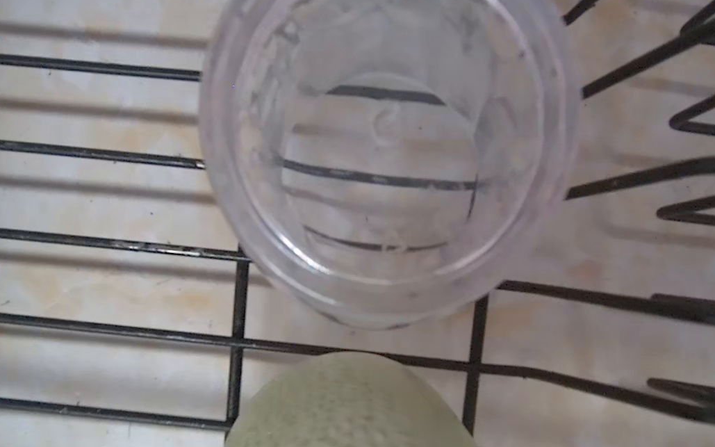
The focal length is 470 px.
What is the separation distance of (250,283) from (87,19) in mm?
107

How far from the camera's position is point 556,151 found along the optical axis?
72 mm

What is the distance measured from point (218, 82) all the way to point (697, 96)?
0.17 meters

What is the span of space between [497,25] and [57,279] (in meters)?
0.17

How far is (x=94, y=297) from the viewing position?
16.9 centimetres

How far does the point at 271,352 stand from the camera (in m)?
0.17

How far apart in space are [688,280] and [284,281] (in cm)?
16.2

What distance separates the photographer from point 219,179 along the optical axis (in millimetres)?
73

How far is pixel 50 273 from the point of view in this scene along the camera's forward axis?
17.0cm

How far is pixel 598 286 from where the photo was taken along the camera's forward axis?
6.61 inches

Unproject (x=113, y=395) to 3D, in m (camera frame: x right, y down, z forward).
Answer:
(-0.090, 0.059, 0.166)

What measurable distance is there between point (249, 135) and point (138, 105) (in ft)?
0.40

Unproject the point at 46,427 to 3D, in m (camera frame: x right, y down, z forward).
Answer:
(-0.115, 0.071, 0.166)

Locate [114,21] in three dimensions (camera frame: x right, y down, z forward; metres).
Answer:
(-0.087, -0.067, 0.179)

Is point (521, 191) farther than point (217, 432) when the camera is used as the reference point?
No

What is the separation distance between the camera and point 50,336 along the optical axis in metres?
0.17

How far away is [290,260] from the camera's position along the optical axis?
2.82 inches

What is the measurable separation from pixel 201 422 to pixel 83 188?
90mm

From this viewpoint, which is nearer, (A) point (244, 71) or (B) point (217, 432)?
(A) point (244, 71)

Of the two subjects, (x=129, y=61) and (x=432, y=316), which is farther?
(x=129, y=61)

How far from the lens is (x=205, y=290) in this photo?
169mm
